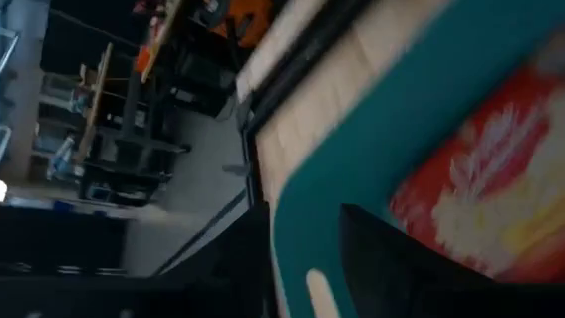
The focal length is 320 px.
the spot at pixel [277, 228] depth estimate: 0.27 m.
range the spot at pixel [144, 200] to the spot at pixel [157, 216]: 0.46 m.
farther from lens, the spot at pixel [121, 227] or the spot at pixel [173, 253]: The spot at pixel [121, 227].
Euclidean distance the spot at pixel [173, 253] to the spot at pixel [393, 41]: 3.41 m.
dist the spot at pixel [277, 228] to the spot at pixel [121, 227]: 5.29 m.
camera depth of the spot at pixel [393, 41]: 0.37 m.
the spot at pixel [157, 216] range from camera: 4.09 m.
